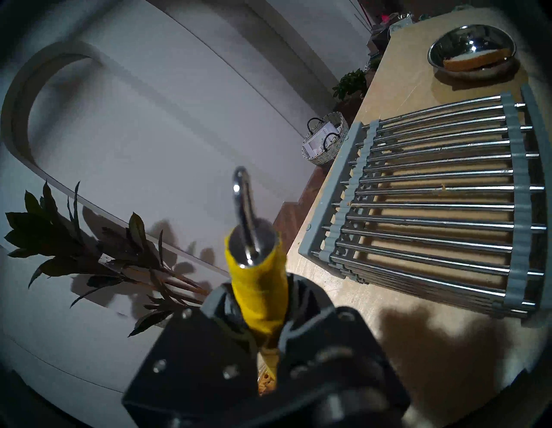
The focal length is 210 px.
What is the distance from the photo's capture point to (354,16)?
2318 millimetres

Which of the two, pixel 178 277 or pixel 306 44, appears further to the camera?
pixel 306 44

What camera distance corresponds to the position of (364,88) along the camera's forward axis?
170.2 centimetres

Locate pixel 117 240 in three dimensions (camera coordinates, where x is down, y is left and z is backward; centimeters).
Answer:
(15.8, 85.5, -107.7)

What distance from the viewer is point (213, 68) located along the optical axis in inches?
52.75

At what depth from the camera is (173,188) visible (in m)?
1.46

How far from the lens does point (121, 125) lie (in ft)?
4.06

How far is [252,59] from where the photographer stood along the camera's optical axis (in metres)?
1.67

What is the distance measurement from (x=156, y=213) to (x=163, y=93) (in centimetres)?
78.5

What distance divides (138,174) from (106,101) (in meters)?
0.52

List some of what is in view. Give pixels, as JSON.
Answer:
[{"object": "knife", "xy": [257, 284]}, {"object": "tan paste", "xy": [266, 385]}]

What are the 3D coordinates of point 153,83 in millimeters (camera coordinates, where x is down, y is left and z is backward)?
(-791, 725, -1159)

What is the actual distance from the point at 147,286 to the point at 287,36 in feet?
7.55

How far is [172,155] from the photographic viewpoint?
1429 millimetres

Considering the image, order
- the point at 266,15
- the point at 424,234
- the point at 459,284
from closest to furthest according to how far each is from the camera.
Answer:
the point at 459,284
the point at 424,234
the point at 266,15

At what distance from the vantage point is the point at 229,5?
4.942ft

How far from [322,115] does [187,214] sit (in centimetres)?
165.8
